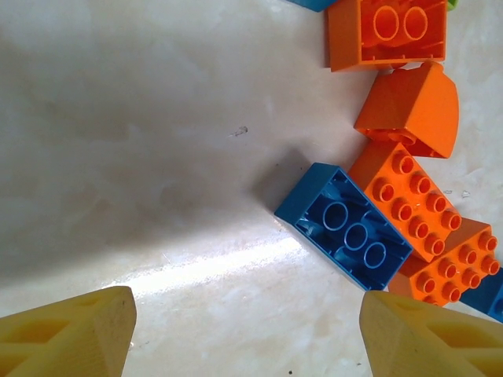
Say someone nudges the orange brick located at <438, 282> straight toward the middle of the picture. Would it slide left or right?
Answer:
left
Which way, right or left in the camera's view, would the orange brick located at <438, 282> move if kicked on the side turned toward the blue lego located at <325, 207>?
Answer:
right
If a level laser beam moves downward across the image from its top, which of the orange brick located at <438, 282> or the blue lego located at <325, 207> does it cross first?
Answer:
the blue lego
